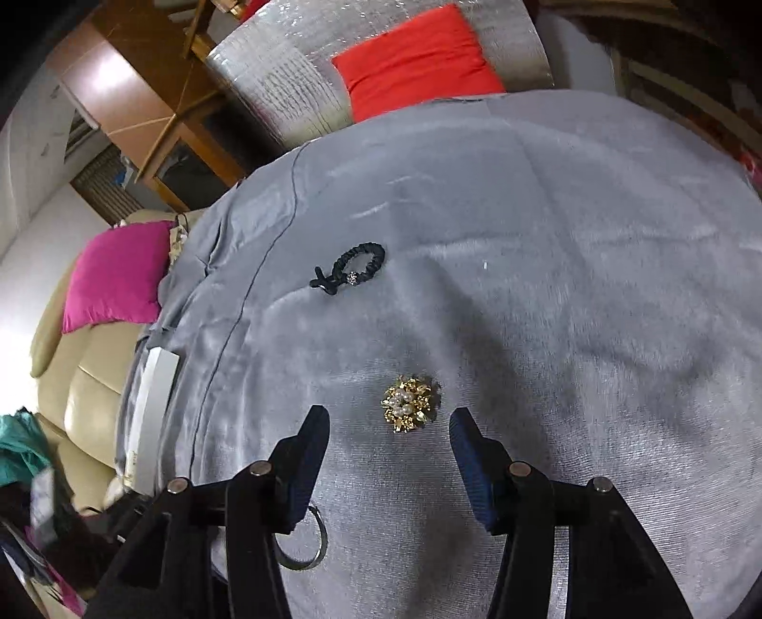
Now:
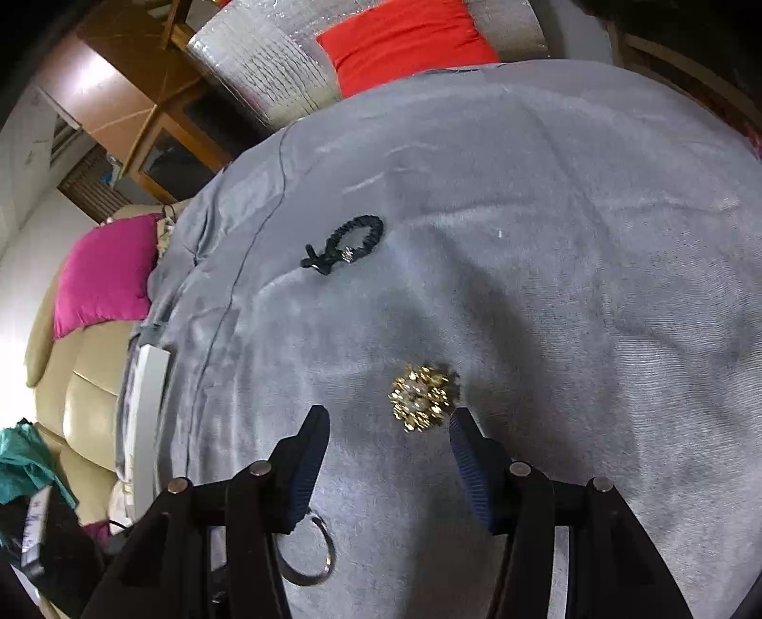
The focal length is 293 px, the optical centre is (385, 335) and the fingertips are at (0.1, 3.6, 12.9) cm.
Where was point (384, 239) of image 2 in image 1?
[385, 266]
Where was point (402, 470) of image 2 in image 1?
[389, 465]
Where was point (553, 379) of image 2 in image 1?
[521, 391]
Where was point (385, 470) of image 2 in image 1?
[375, 465]
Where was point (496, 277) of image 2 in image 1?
[479, 303]
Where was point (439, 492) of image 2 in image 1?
[421, 486]
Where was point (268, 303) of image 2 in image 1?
[277, 317]
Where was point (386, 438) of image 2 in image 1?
[377, 438]
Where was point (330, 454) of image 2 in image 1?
[329, 451]
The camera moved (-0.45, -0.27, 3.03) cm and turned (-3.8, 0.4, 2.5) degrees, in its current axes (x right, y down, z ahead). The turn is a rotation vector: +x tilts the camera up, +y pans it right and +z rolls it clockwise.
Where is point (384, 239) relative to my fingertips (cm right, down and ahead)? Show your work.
Same point in image 1: (385, 266)
Lens distortion: small
Corrected for the turn = (385, 266) rotated by (3.8, -0.4, -2.5) degrees = (379, 245)
Shift in y = 245 - 239 = 6 px, too small to triangulate
Depth by eye: about 23.9 cm
Right of the camera: about -0.1 cm
Down from the camera: about -8.1 cm
From the fingertips = (right, down, depth) - fingertips = (-0.1, -8.1, 23.9) - (0.1, 3.6, 12.9) = (-0.2, -11.7, 11.0) cm
Would the fingertips close on that exact spot? no
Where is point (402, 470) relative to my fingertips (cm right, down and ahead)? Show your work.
Same point in image 1: (389, 465)
Lens distortion: small
Corrected for the turn = (389, 465) rotated by (3.8, -0.4, -2.5) degrees = (392, 442)
Shift in y = 442 - 470 = -28 px
Pixels from centre = 442 - 335 = 107 px
Depth = (focal length * move down - pixels from centre * move ahead) / shift = (293 * (-0.27) - 107 * 3.03) / (-28) = (-79.11 - 324.21) / (-28) = -403.32 / (-28) = 14.4 cm
Right of the camera: about 0.9 cm
Down from the camera: about 7.2 cm
From the fingertips = (right, down, depth) - fingertips = (0.9, 7.2, 14.4) - (0.1, 3.6, 12.9) = (0.8, 3.6, 1.5) cm
Would the fingertips close on that exact spot? no
